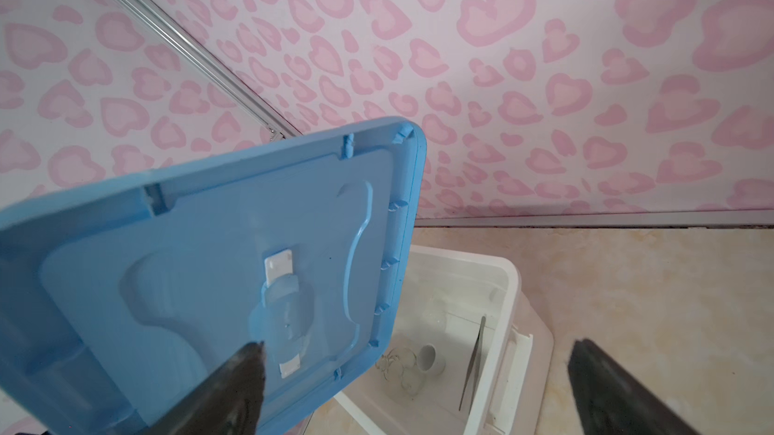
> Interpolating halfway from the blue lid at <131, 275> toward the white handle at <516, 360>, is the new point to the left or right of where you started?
right
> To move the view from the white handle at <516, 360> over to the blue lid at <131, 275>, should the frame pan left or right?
left
